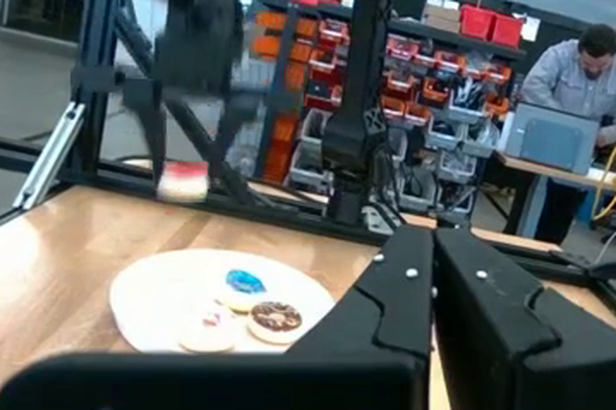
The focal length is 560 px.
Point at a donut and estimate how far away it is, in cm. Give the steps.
Position in the image: (275, 321)
Edges: (249, 317), (299, 327)
Size in pixels = sqrt((299 - 249)^2 + (327 - 317)^2) = 51 px
Real size: about 4.4 cm
Distance from the camera = focal length * real size / size in pixels = 560 * 4.4 / 51 = 48.3 cm
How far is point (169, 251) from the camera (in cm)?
53.5
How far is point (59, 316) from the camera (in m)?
0.434
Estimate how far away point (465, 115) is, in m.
2.256
